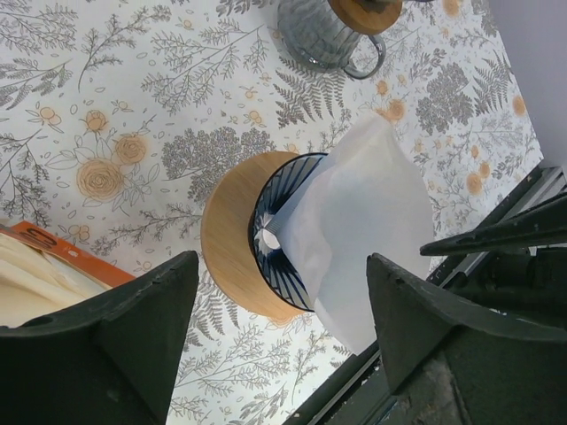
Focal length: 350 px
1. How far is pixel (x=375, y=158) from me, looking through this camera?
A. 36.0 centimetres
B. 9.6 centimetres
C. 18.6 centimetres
C
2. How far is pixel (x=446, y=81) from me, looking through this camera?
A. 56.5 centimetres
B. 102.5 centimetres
A
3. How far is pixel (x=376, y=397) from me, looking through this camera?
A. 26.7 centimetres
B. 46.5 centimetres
B
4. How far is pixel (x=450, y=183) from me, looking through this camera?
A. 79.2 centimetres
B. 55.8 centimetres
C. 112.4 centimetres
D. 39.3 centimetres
B
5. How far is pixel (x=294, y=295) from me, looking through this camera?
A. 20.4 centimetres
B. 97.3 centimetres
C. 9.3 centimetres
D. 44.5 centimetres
A
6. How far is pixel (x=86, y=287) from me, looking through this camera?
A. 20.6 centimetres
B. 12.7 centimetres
A
